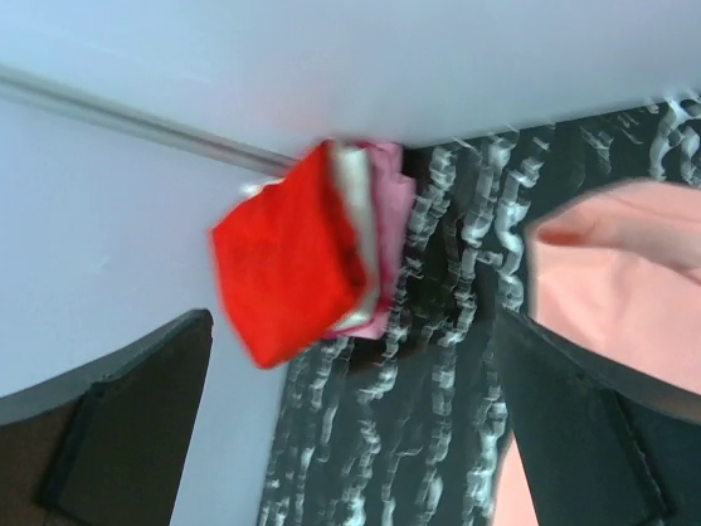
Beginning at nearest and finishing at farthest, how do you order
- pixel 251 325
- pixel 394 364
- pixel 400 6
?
1. pixel 400 6
2. pixel 394 364
3. pixel 251 325

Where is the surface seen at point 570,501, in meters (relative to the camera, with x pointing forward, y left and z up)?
(0.097, -0.044, -0.048)

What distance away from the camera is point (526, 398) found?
0.398ft

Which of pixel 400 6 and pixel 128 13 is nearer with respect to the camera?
pixel 400 6

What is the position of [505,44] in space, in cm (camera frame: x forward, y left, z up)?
(30.4, -9.7, 13.7)

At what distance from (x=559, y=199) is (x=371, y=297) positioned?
0.667 ft

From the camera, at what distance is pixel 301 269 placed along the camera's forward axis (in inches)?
20.28

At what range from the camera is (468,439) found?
42.4 centimetres

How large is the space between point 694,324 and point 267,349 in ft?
1.426

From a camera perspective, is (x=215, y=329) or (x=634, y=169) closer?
(x=634, y=169)

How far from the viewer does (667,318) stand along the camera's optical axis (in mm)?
302

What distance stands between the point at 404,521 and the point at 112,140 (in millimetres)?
562

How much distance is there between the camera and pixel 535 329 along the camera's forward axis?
0.121 meters

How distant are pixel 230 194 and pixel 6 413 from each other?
661 mm

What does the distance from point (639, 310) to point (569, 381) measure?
263 mm

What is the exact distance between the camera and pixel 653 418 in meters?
0.071

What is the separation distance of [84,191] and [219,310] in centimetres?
23.6

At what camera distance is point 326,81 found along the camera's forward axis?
1.367 ft

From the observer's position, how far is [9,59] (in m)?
0.493

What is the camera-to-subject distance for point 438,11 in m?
0.281

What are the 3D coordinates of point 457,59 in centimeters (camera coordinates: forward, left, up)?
(33.6, -7.4, 14.0)

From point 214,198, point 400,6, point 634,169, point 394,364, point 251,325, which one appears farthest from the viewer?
point 214,198

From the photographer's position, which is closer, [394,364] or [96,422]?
[96,422]
